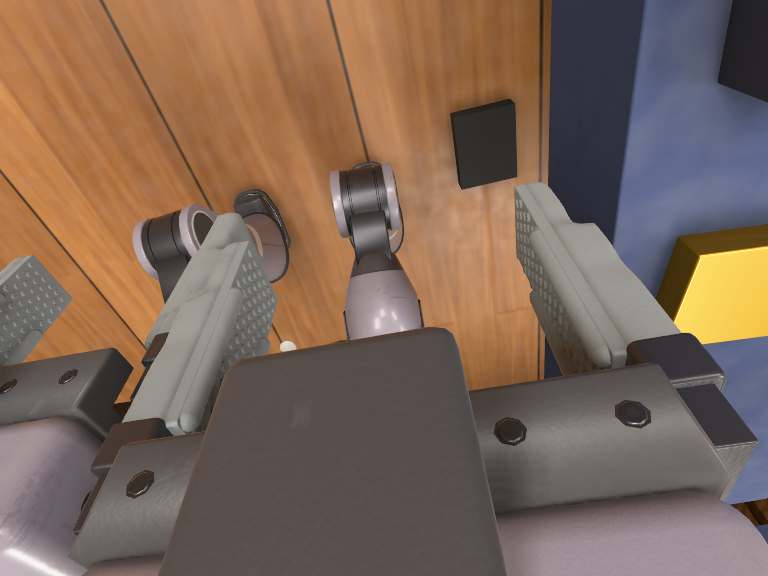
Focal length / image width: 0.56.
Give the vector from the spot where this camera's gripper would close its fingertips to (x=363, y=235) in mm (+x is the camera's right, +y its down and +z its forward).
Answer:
(-32, -66, 518)

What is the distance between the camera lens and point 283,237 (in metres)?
1.068

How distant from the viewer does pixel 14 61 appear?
89.1cm

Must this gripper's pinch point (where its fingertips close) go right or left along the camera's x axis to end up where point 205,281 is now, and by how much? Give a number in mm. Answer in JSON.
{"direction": "left", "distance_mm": 61}

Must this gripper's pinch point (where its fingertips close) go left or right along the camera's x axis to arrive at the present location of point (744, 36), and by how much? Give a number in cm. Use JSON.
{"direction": "right", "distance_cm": 19.5}

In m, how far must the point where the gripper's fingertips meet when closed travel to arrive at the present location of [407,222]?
1.045

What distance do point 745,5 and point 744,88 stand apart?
0.042m

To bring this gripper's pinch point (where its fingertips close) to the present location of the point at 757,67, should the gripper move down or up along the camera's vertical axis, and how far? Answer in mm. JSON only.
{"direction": "up", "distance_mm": 103}

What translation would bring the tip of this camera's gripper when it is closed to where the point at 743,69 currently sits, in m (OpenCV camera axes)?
(0.200, -0.107, 0.088)

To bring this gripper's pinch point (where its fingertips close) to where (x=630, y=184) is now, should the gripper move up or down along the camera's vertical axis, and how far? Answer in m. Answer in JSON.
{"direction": "up", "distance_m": 0.058}

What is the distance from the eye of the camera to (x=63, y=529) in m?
0.093

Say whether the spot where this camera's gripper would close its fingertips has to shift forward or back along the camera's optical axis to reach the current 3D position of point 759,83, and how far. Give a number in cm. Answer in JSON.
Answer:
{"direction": "forward", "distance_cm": 8.0}

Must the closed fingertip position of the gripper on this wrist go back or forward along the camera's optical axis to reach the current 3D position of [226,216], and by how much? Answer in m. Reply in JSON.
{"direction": "forward", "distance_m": 0.026}

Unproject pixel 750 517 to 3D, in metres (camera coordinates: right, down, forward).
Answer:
(1.551, 0.971, 1.860)

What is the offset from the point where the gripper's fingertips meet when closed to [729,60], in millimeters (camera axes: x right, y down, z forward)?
(198, -116, 96)

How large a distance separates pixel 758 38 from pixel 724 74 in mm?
30

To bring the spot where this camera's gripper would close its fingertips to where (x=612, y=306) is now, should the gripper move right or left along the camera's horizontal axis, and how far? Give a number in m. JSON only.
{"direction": "right", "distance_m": 0.048}

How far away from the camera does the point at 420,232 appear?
3.973 ft

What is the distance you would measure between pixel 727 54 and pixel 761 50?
0.025 m

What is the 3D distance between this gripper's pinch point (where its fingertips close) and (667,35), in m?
0.226
